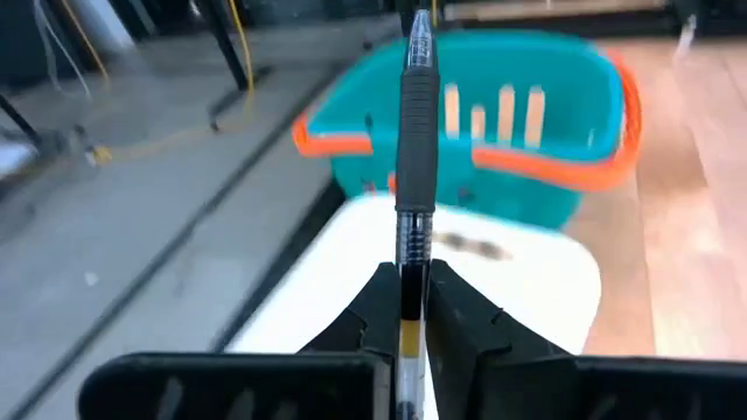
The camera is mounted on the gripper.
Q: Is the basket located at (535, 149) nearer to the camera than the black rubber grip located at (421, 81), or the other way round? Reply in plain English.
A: The nearer to the camera, of the black rubber grip located at (421, 81) and the basket located at (535, 149), is the black rubber grip.
